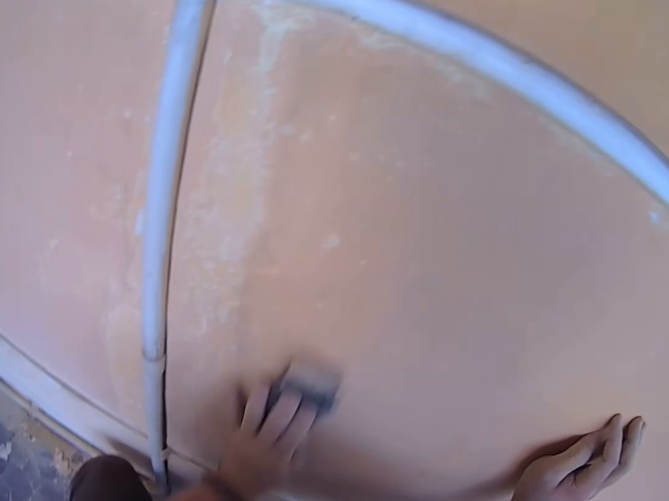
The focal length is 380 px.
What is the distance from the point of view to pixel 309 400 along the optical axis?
0.290 m

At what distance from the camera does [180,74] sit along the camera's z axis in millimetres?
183

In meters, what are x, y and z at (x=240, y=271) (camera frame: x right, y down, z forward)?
(-0.065, 0.015, 0.259)

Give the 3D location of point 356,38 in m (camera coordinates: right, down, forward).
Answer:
(0.012, -0.104, 0.166)

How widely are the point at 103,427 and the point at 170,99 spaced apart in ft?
1.999

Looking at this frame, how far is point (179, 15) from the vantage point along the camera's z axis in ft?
0.537

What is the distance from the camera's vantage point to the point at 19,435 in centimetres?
55.9

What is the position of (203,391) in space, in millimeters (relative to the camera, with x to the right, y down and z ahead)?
(-131, 143, 350)

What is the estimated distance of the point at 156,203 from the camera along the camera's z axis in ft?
0.761

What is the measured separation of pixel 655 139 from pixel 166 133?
0.288 m

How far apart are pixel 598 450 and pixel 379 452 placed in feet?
0.714

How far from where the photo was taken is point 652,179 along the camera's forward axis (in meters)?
0.163

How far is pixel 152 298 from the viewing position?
279 mm

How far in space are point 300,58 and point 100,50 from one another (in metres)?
0.139

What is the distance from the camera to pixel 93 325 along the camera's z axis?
348 mm

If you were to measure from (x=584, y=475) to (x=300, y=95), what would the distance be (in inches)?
15.22

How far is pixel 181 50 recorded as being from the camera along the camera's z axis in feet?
0.573
